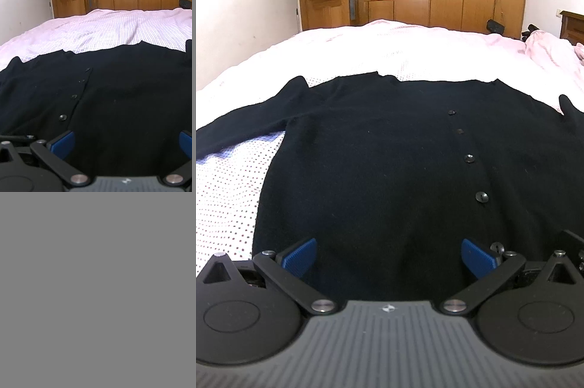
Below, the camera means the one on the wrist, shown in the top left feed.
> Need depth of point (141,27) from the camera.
0.674 m
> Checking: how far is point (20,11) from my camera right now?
2.559 m
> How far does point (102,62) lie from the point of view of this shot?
0.386 m
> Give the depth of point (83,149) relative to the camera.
0.182 m
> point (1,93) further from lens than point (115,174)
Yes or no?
yes
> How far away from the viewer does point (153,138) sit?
0.173 m
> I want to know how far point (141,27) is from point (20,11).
2.807 m
